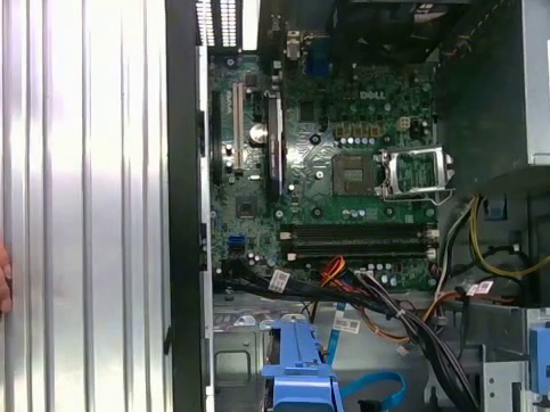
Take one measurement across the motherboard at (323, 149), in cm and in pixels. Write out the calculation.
Real size ≈ 20.5 cm
Edge pixels: (320, 269), (325, 70)
Size in pixels = sqrt((325 - 320)^2 + (269 - 70)^2) = 199 px
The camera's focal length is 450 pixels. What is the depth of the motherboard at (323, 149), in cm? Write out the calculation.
Depth = focal length * real size / size in pixels = 450 * 20.5 / 199 = 46.4 cm
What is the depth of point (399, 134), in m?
0.465
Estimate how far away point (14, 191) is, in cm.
45.7
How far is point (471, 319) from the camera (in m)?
0.393
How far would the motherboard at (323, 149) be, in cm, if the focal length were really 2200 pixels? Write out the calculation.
Depth = focal length * real size / size in pixels = 2200 * 20.5 / 199 = 226.6 cm
